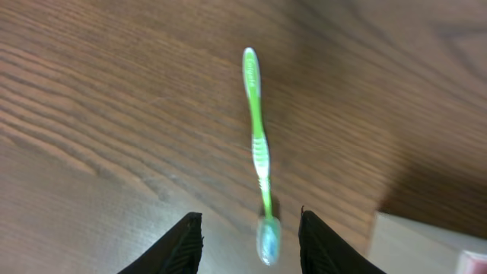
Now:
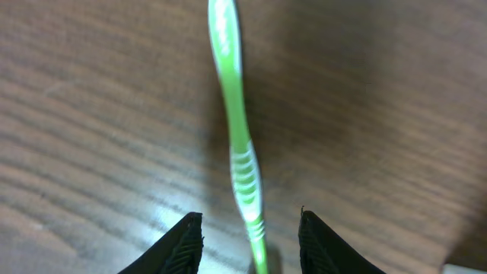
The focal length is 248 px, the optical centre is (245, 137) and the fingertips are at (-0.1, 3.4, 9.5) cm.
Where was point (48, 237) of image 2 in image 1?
[142, 186]
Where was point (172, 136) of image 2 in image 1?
[219, 130]
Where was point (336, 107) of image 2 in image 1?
[312, 117]
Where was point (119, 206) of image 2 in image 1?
[185, 170]
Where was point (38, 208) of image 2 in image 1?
[139, 168]
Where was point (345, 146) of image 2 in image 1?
[316, 139]
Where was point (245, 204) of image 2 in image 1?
[260, 167]
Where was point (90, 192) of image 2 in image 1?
[170, 160]
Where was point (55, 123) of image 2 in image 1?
[154, 120]
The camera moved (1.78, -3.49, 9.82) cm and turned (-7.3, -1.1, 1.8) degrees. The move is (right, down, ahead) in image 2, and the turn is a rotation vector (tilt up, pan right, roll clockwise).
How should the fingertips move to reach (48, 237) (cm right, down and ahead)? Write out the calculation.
Match in image 1: (142, 186)
Lens distortion: small
Corrected for the turn = (142, 186) rotated by (7.3, 1.1, -1.8) degrees = (150, 157)
Parallax in x = 150 - 48 = 102 px
Pixels from centre = 150 - 245 = -95 px
Depth = (focal length * move right - pixels from centre * move ahead) / parallax = (248 * 1.78 - (-95) * 9.82) / 102 = (441.44 - (-932.9)) / 102 = 1374.34 / 102 = 13.5 cm
Right of the camera ≈ -10.9 cm
Down from the camera ≈ 5.5 cm
Offset = (right, down, depth) - fingertips = (-10.9, 5.5, 13.5) - (-0.1, 3.4, 9.5) = (-10.8, 2.1, 4.0) cm
Would closing now pinch that exact spot? no
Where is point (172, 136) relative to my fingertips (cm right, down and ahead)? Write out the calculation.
Match in image 1: (219, 130)
Lens distortion: small
Corrected for the turn = (219, 130) rotated by (7.3, 1.1, -1.8) degrees = (223, 99)
Parallax in x = 223 - 172 = 51 px
Pixels from centre = 223 - 245 = -22 px
Depth = (focal length * move right - pixels from centre * move ahead) / parallax = (248 * 1.78 - (-22) * 9.82) / 51 = (441.44 - (-216.04)) / 51 = 657.48 / 51 = 12.9 cm
Right of the camera = (x - centre x) * depth / focal length = (172 - 245) * 12.9 / 248 = -3.8 cm
Down from the camera = (y - centre y) * depth / focal length = (136 - 137) * 12.9 / 248 = -0.1 cm
Offset = (right, down, depth) - fingertips = (-3.8, -0.1, 12.9) - (-0.1, 3.4, 9.5) = (-3.7, -3.5, 3.4) cm
Would closing now pinch that exact spot? no
